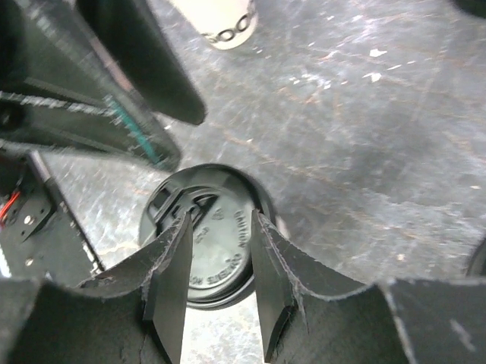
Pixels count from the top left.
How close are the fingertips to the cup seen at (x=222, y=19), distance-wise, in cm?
25.4 centimeters
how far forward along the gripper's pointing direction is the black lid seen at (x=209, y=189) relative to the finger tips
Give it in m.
0.041 meters
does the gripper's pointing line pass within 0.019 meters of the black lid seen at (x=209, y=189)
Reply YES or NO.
NO
